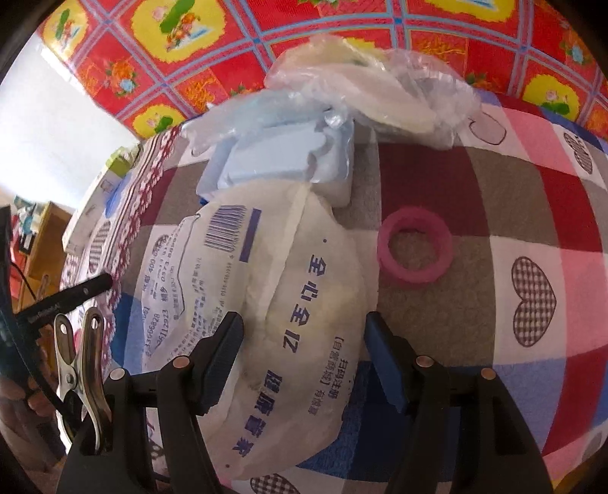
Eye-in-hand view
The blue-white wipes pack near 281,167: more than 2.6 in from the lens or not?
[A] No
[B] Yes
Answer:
[B]
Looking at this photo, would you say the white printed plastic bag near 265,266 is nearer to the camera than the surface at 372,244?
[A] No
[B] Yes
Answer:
[B]
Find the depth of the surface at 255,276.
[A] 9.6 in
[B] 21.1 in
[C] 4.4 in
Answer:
[C]
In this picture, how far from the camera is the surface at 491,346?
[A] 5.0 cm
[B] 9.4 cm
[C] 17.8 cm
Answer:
[B]
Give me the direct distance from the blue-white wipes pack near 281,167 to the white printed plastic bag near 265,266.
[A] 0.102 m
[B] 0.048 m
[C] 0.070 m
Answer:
[C]
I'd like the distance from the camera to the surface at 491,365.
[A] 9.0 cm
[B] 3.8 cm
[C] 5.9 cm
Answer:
[A]
